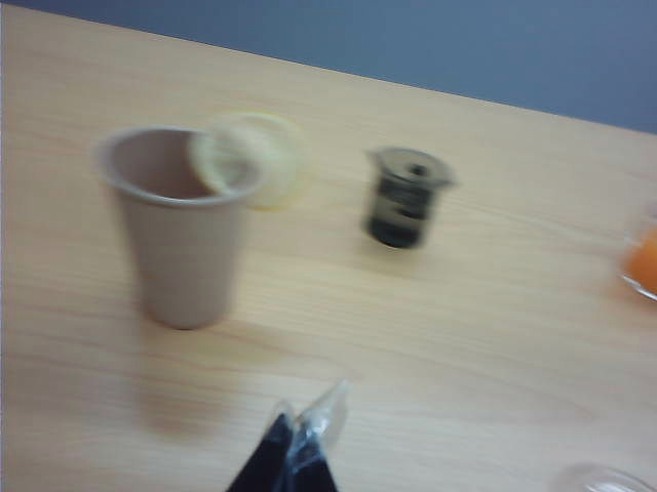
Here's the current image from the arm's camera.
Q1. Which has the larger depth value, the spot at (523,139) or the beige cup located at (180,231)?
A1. spot at (523,139)

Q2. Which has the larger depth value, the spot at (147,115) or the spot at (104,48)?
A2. spot at (104,48)

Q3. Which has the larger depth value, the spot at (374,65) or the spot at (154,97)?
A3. spot at (374,65)

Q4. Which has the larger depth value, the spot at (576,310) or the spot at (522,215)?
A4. spot at (522,215)

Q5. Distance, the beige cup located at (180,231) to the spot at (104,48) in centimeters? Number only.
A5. 52.8

